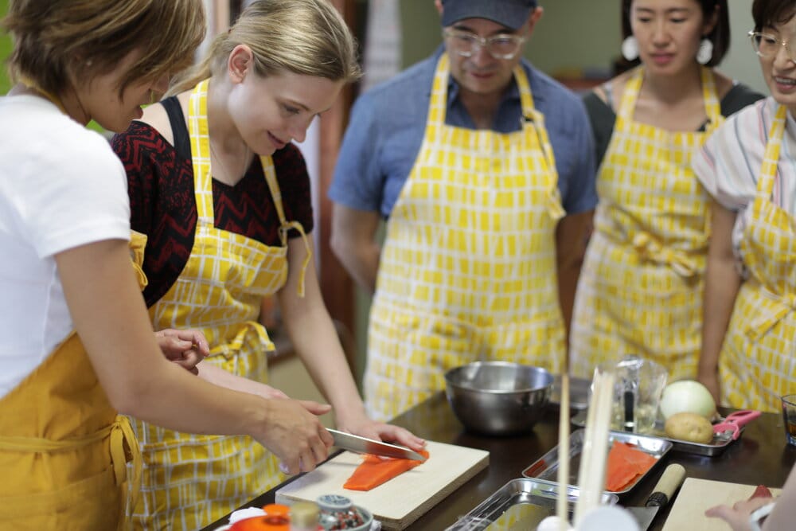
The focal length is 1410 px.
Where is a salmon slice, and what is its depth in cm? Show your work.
Pixel: (379, 471)
Edge pixels: (343, 484), (427, 454)
Span in pixels = √((427 − 343)² + (484 − 454)²) = 89 px
Real span ≈ 13.4 cm
Distance = focal length × real span / span in pixels = 1410 × 13.4 / 89 = 212.3 cm
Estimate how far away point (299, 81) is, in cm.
220.4
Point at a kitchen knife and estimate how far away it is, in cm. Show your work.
Pixel: (372, 447)
Edge pixels: (328, 431), (425, 458)
Span in pixels = √((425 − 328)² + (458 − 431)²) = 101 px
Real span ≈ 15.4 cm
Distance = focal length × real span / span in pixels = 1410 × 15.4 / 101 = 215.0 cm
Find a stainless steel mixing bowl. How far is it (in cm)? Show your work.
Pixel: (498, 396)
Edge pixels: (445, 392), (549, 397)
Span in pixels = √((549 − 445)² + (397 − 392)²) = 104 px
Real span ≈ 17.3 cm
Distance = focal length × real span / span in pixels = 1410 × 17.3 / 104 = 234.5 cm
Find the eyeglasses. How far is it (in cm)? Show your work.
Pixel: (488, 44)
Edge pixels: (442, 35), (519, 47)
Span in pixels = √((519 − 442)² + (47 − 35)²) = 78 px
Real span ≈ 15.3 cm
Distance = focal length × real span / span in pixels = 1410 × 15.3 / 78 = 276.6 cm
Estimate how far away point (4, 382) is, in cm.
187.9
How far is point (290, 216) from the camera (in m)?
2.48
